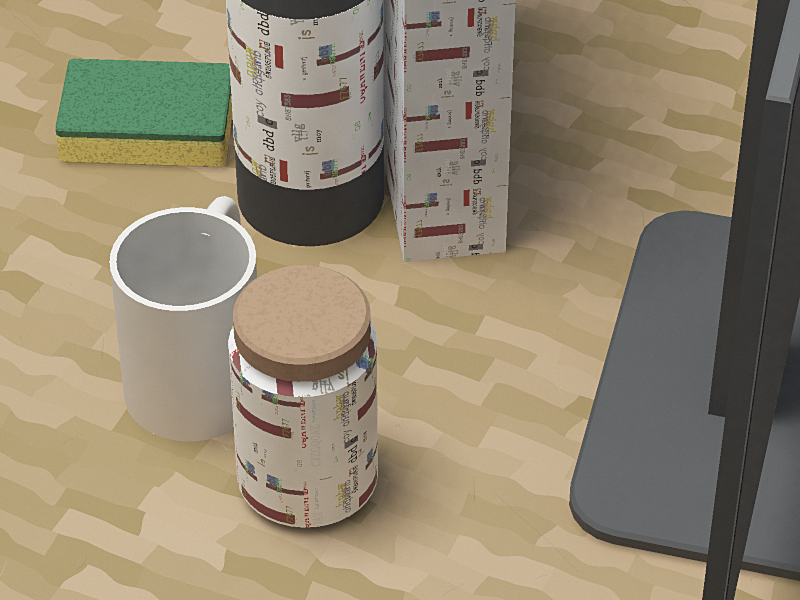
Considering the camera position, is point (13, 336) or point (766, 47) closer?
point (766, 47)

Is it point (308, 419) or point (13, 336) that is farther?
point (13, 336)

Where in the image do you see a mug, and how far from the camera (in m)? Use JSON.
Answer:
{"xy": [180, 340], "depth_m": 1.268}

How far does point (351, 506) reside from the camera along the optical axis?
4.182 feet

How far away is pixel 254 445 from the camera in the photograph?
1.245 meters

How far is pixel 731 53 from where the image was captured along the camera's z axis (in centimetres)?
151.4

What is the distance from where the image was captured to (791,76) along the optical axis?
2.832ft

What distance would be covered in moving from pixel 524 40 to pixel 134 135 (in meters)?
0.230

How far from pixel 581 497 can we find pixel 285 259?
0.218 metres

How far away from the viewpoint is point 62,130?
1.435 meters

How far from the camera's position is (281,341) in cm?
120.5

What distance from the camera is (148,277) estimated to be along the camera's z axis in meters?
1.319

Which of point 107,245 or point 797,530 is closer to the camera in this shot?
point 797,530

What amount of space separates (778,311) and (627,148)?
0.434m

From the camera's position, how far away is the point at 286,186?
4.532 feet

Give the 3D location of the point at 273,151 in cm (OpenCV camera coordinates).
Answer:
(-6.2, -7.3, 136.7)

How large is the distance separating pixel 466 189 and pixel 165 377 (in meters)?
0.187

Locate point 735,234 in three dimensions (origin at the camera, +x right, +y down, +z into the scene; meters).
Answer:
(0.149, -0.029, 1.230)
